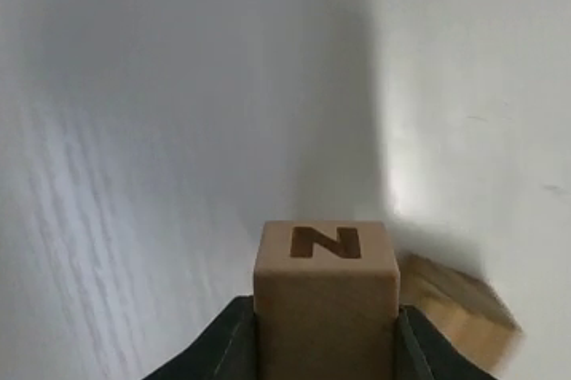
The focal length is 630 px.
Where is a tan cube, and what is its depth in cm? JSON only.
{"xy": [326, 277], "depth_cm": 12.6}
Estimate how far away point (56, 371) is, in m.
0.19
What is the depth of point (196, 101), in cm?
16.5
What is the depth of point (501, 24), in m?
0.16
